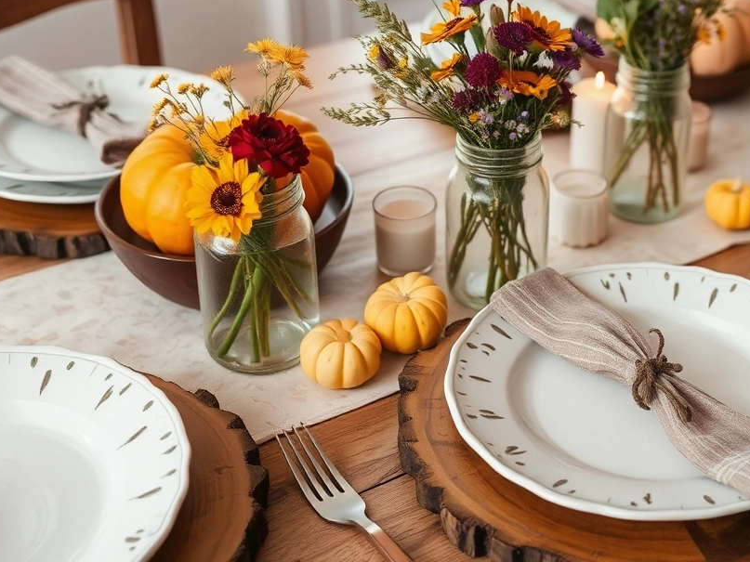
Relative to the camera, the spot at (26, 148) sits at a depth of 1.468 metres.
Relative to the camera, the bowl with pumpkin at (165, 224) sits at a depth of 1.238 metres.
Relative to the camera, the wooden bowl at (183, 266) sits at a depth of 1.238 metres.
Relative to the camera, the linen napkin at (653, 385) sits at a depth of 1.144 metres.
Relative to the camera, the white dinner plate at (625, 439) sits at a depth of 1.140 metres.
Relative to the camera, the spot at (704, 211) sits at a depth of 1.486 metres.
